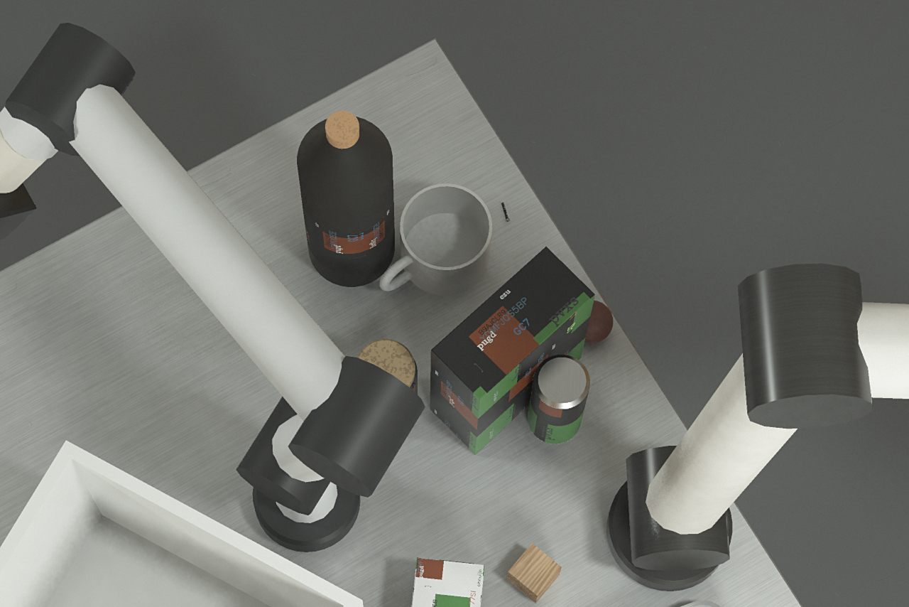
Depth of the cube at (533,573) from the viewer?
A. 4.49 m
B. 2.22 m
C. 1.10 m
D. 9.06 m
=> B.
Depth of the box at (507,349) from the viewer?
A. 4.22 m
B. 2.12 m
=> B.
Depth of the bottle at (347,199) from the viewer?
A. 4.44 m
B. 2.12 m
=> B.
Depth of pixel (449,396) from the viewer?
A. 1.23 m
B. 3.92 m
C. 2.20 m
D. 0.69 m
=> C.
